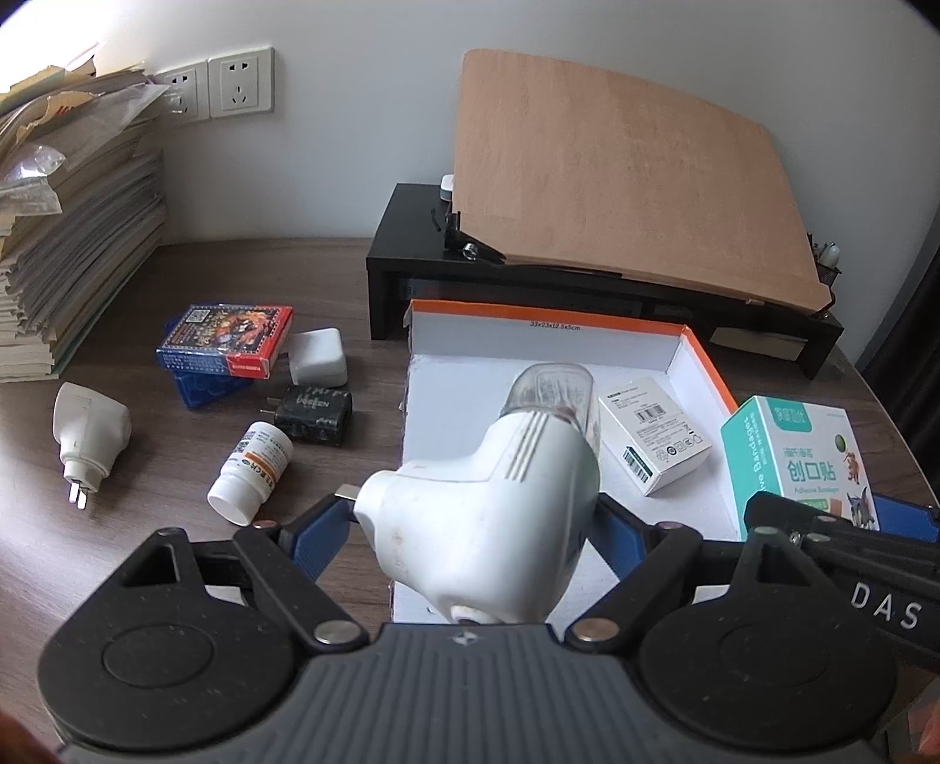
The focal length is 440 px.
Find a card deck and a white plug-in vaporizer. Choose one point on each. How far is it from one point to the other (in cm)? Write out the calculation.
Card deck: at (225, 340), depth ≈ 25.8 cm
White plug-in vaporizer: at (487, 506), depth ≈ 10.1 cm
Difference across the image ≈ 17.8 cm
Depth difference = 25.8 - 10.1 = 15.7 cm
Total distance = √(difference across the image² + depth difference²) = √(17.8² + 15.7²) = 23.7 cm
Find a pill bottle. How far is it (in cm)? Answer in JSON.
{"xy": [252, 473], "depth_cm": 21.7}
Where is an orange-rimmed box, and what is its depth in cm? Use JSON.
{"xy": [702, 368], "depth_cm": 30.3}
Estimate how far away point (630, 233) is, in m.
0.321
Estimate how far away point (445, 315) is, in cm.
31.7
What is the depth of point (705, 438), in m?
0.269
